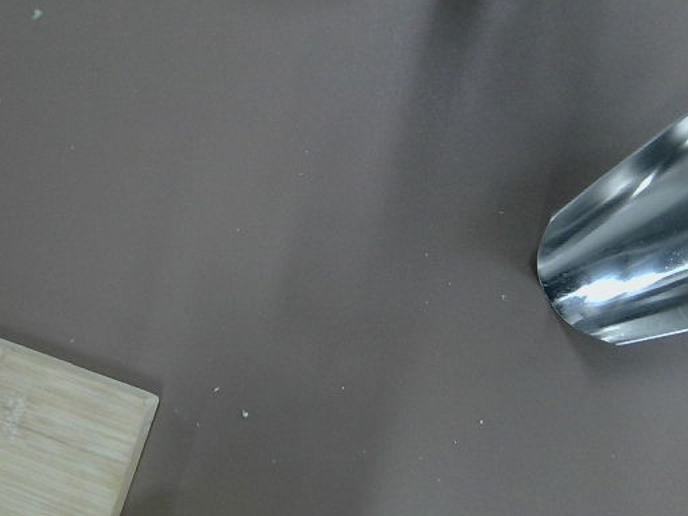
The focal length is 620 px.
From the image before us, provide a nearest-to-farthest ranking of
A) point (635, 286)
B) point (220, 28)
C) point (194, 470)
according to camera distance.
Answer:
point (635, 286) < point (194, 470) < point (220, 28)

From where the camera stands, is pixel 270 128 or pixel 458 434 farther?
pixel 270 128

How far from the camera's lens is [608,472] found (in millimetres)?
298

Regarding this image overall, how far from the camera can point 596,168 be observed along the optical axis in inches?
12.46

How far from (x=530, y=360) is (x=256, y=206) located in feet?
0.528

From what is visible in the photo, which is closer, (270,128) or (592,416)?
(592,416)

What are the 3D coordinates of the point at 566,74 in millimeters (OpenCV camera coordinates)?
(115, -96, 323)

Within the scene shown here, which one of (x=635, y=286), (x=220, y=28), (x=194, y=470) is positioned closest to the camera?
(x=635, y=286)

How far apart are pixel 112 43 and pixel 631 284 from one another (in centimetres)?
29.9

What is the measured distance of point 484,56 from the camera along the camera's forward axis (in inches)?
12.90

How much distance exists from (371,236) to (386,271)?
2.0 cm

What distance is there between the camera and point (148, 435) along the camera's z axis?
0.315 metres

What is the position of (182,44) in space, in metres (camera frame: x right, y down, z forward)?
(-0.088, -0.116, 0.340)

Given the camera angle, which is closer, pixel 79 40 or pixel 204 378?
pixel 204 378

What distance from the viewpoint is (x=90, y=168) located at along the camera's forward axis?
336 mm

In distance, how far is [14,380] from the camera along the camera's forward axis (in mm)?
308

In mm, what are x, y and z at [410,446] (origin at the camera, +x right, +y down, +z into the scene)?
(33, 94, 306)

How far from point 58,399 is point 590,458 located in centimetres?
26.5

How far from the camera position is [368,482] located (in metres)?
0.305

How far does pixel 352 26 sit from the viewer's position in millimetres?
335

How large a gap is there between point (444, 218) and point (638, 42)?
0.447ft

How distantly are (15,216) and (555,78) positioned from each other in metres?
0.297

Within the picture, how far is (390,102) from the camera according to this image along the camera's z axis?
0.328 meters
